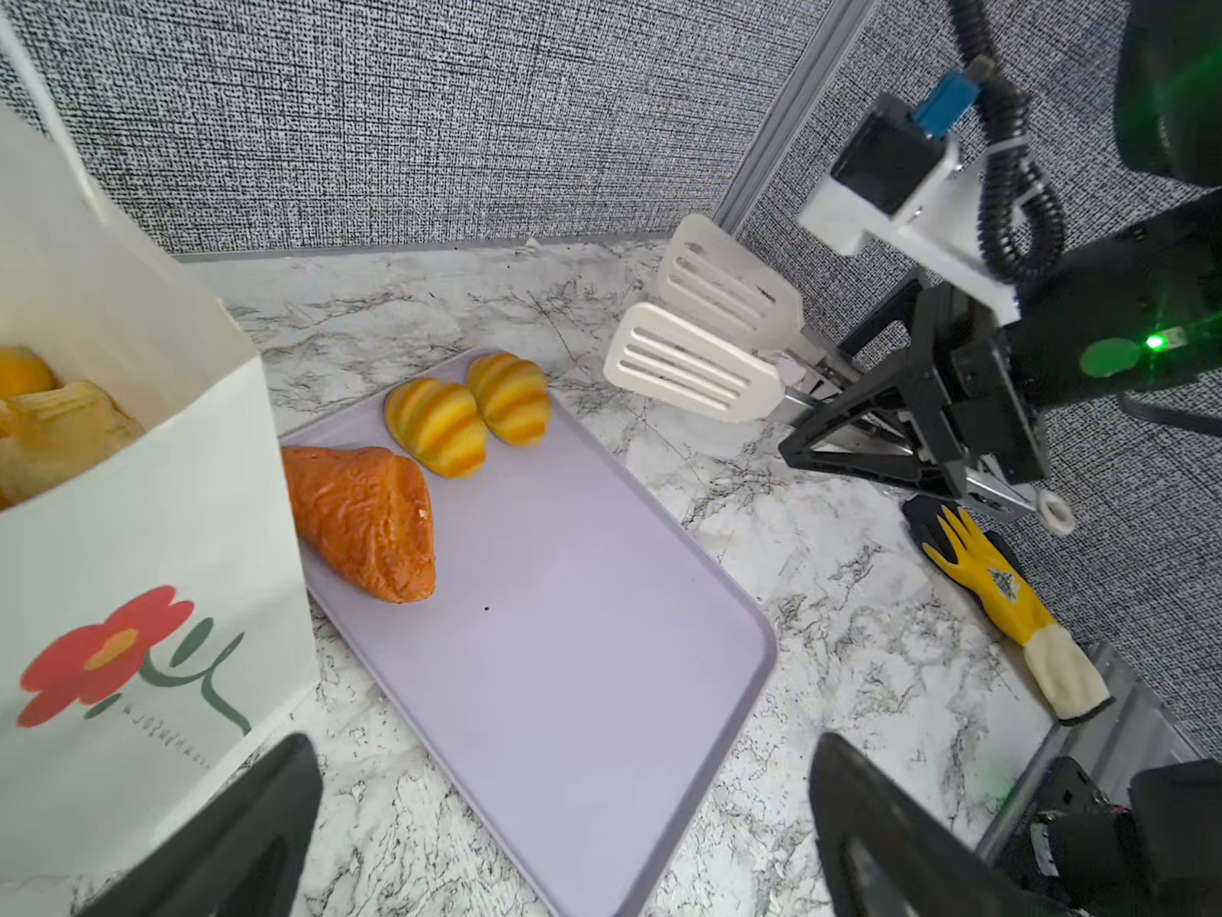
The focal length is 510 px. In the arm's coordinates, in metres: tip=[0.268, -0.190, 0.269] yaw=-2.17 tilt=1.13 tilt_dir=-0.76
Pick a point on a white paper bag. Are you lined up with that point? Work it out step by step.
White paper bag: at (43, 555)
Spot straight below the gripper: (408, 843)
Error right in the picture ≈ -0.098 m
Error up in the picture ≈ 0.031 m
Picture right, in the arm's axes = (cos(yaw), sin(yaw)) = (cos(-2.17), sin(-2.17)) = (-0.564, -0.826)
Picture up, in the arm's axes = (-sin(yaw), cos(yaw)) = (0.826, -0.564)
Move = error right × picture right + error up × picture up = -0.098 × (-0.564, -0.826) + 0.031 × (0.826, -0.564) = (0.081, 0.063) m
Goal = tip + move = (0.268, -0.190) + (0.081, 0.063) = (0.349, -0.127) m
Length of the move = √(0.081² + 0.063²) = 0.103 m
Lined up (within 0.02 m)? 0.103 ≥ 0.02, so no
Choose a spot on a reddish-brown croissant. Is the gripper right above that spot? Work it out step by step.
Reddish-brown croissant: at (367, 529)
Spot straight below the gripper: (408, 843)
Error right in the picture ≈ -0.057 m
Error up in the picture ≈ 0.157 m
Picture right, in the arm's axes = (cos(yaw), sin(yaw)) = (cos(-2.17), sin(-2.17)) = (-0.564, -0.826)
Picture up, in the arm's axes = (-sin(yaw), cos(yaw)) = (0.826, -0.564)
Move = error right × picture right + error up × picture up = -0.057 × (-0.564, -0.826) + 0.157 × (0.826, -0.564) = (0.162, -0.041) m
Goal = tip + move = (0.268, -0.190) + (0.162, -0.041) = (0.430, -0.231) m
Length of the move = √(0.162² + (-0.041)²) = 0.167 m
Lined up (within 0.02 m)? 0.167 ≥ 0.02, so no
